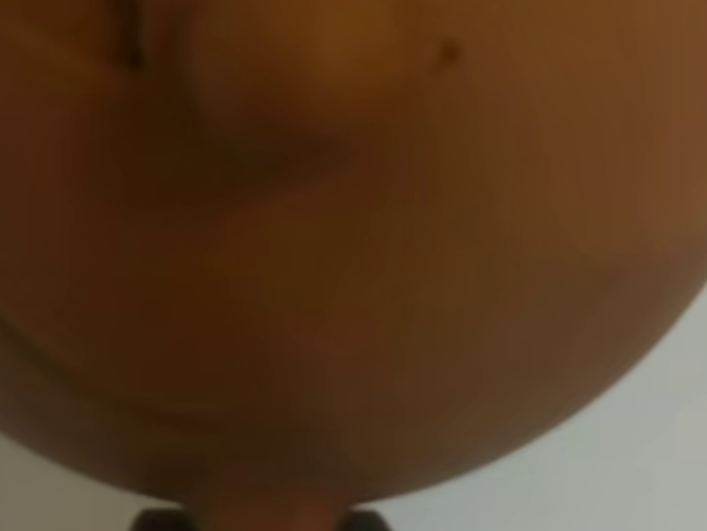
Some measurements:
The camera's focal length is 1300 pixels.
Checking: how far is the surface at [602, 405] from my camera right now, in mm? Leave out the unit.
249
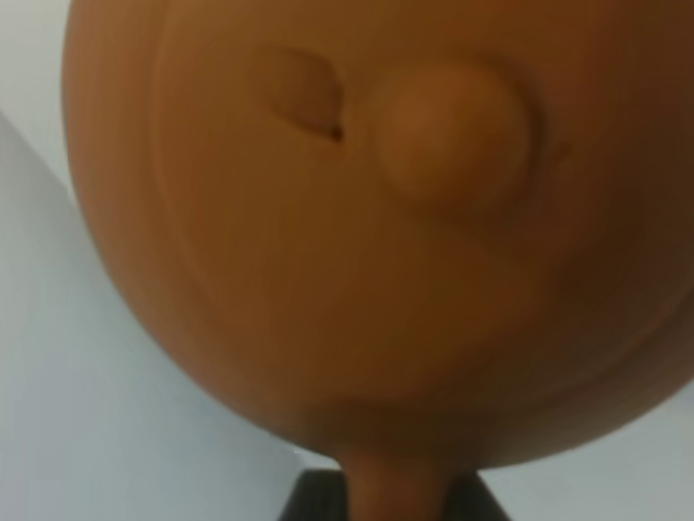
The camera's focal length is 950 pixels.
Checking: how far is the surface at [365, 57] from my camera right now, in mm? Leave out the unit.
86
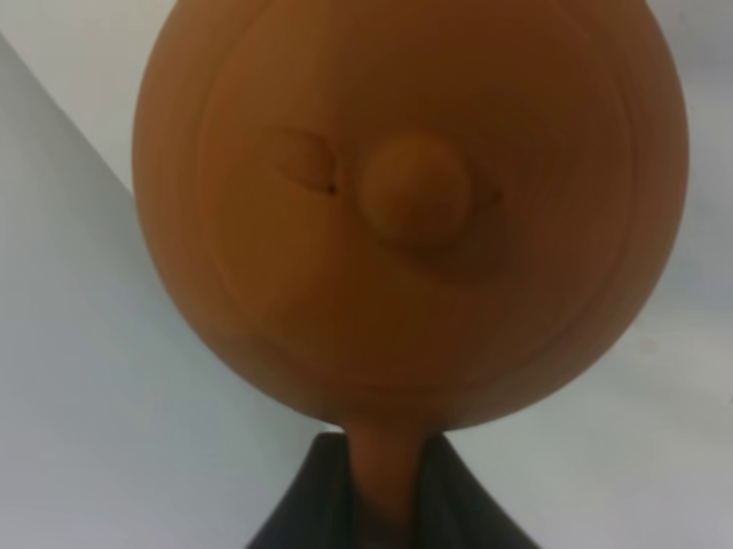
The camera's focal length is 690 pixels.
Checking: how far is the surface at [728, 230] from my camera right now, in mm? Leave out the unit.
179
